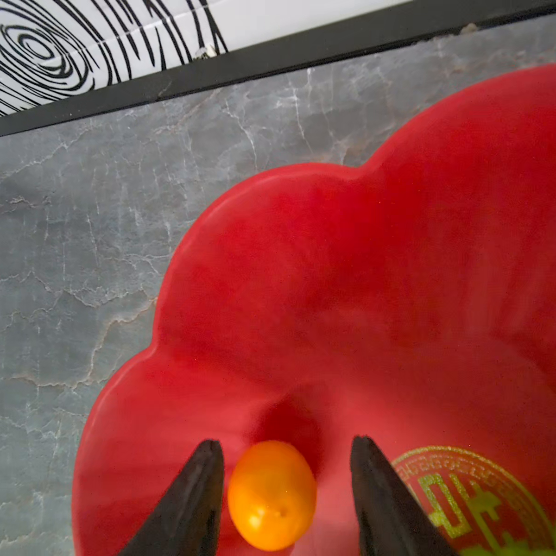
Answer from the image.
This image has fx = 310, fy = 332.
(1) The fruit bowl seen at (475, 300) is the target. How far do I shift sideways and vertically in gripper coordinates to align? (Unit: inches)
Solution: right by 2.6 inches, then up by 1.3 inches
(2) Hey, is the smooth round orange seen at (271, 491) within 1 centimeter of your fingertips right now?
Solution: nope
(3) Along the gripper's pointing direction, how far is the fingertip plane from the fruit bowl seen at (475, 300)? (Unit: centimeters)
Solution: 2.8 centimeters
